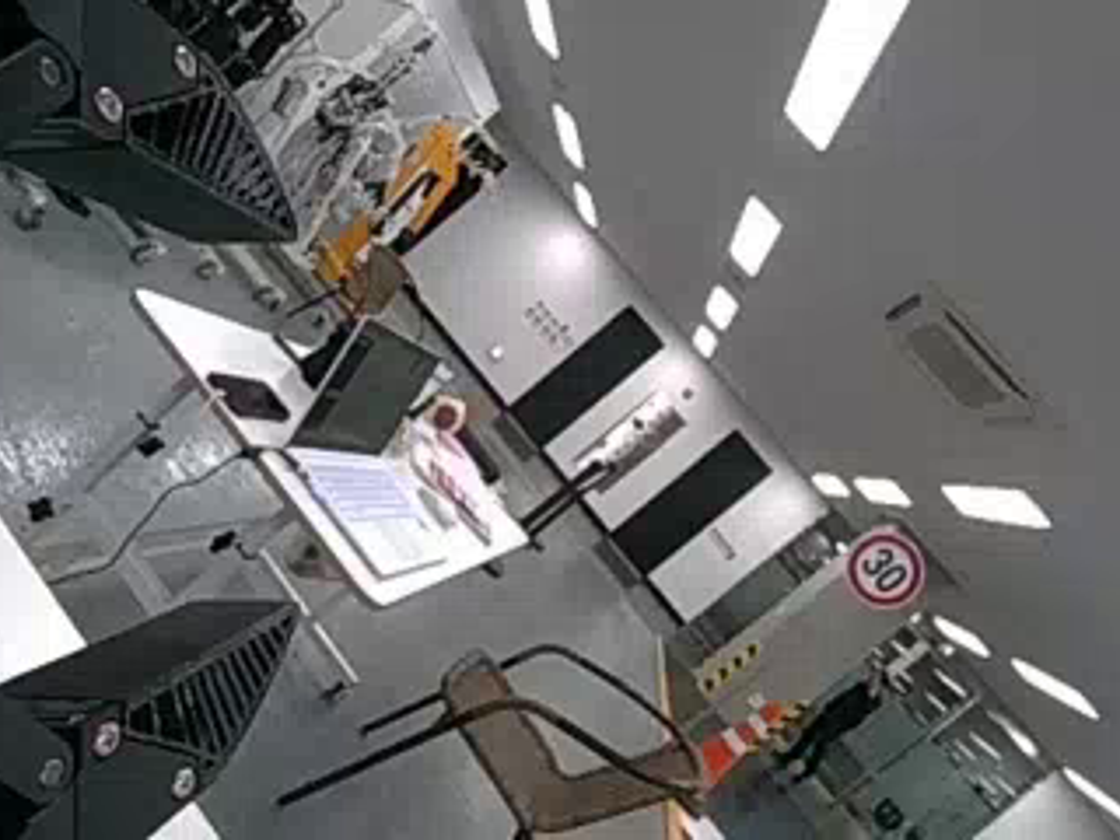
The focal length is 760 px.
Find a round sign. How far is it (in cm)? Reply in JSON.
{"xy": [887, 568], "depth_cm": 448.9}
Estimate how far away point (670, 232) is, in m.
7.060
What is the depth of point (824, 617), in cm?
754.7
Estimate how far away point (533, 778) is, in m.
1.773
